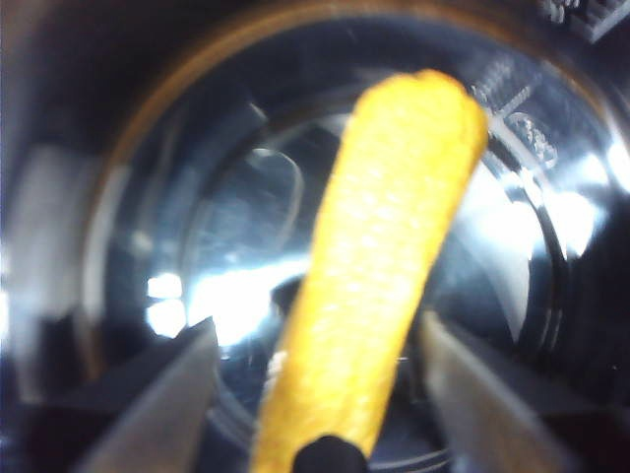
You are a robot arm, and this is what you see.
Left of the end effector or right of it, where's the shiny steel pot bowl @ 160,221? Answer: left
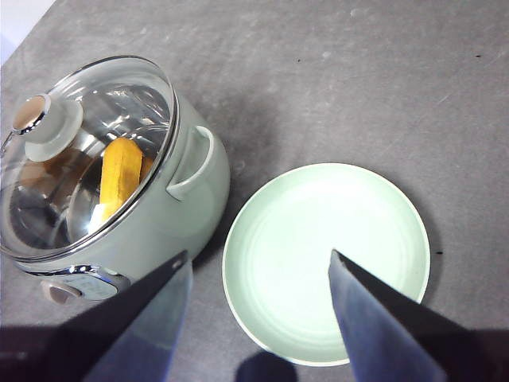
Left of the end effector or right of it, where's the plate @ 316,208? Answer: right
